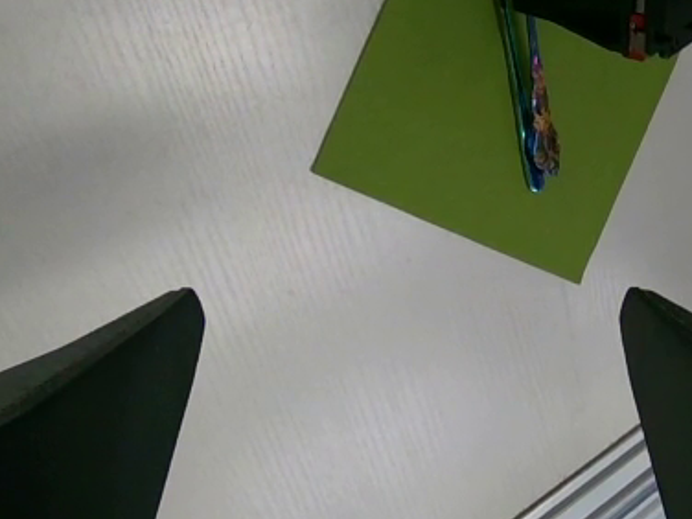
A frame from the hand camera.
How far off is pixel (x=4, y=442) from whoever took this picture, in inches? I'd estimate 3.4 in.
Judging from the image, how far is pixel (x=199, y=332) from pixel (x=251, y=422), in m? I'd say 0.222 m.
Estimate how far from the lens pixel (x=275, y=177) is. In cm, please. 33.7 cm or so.
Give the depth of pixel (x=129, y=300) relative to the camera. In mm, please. 324 mm or so.
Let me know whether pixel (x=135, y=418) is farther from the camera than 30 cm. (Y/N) N
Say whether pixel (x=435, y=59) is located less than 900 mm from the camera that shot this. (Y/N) Y
